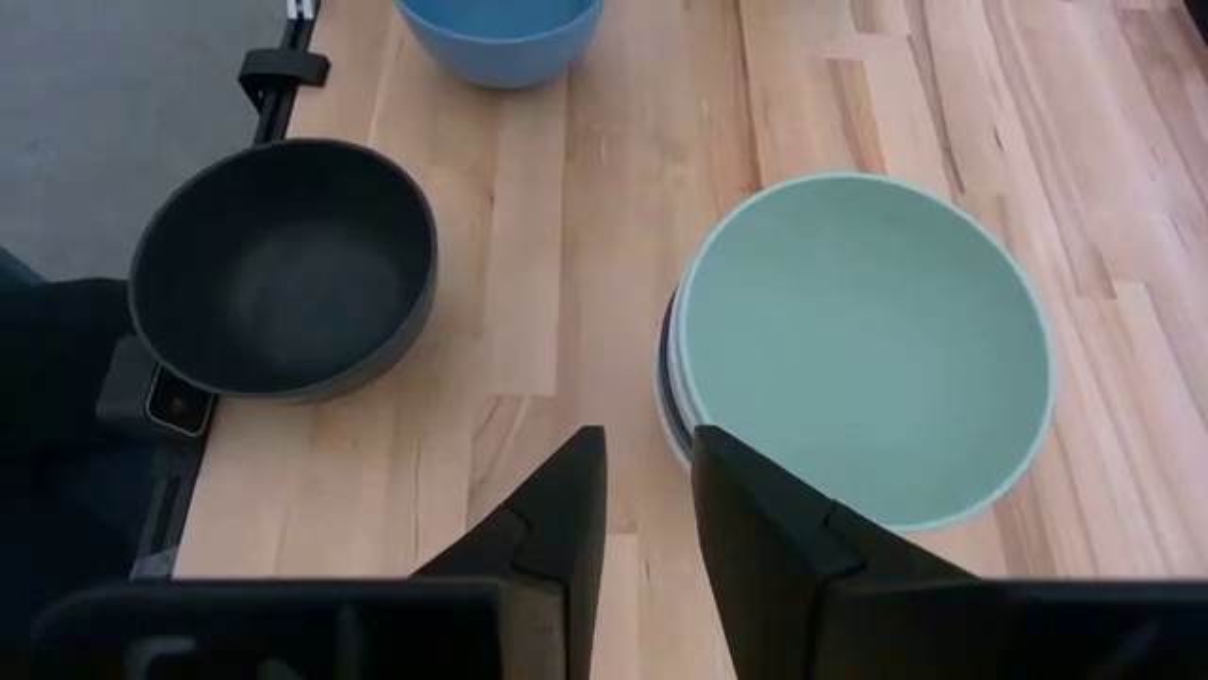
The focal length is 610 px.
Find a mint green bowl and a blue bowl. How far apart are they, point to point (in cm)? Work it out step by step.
Mint green bowl: pixel (861, 339), depth ≈ 28.7 cm
Blue bowl: pixel (504, 44), depth ≈ 37.9 cm
Difference across the image ≈ 25.9 cm
Depth difference = 37.9 − 28.7 = 9.2 cm
Total distance = √(difference across the image² + depth difference²) = √(25.9² + 9.2²) = 27.5 cm
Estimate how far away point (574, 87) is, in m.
0.450
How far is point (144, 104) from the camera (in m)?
1.381
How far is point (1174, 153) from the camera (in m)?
0.452
